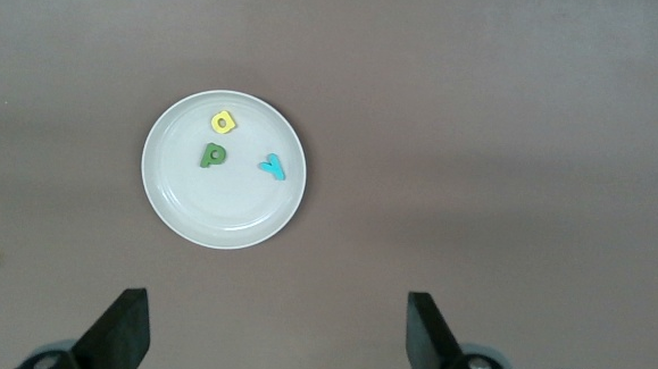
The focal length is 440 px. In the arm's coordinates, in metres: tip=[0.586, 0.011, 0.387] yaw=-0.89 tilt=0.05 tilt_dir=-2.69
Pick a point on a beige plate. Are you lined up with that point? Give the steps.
Beige plate: at (217, 208)
Going straight down, the gripper lands at: (302, 138)
Error right in the image ≈ -0.109 m
Error up in the image ≈ -0.089 m
Image right, in the arm's axes = (cos(yaw), sin(yaw)) = (cos(-0.89), sin(-0.89)) = (0.629, -0.777)
Image up, in the arm's axes = (-sin(yaw), cos(yaw)) = (0.777, 0.629)
Move = error right × image right + error up × image up = -0.109 × (0.629, -0.777) + (-0.089) × (0.777, 0.629) = (-0.138, 0.029) m
New position = tip + move = (0.586, 0.011) + (-0.138, 0.029) = (0.448, 0.040) m
Distance to move = √((-0.138)² + 0.029²) = 0.141 m
Lined up (within 0.02 m)? 0.141 ≥ 0.02, so no
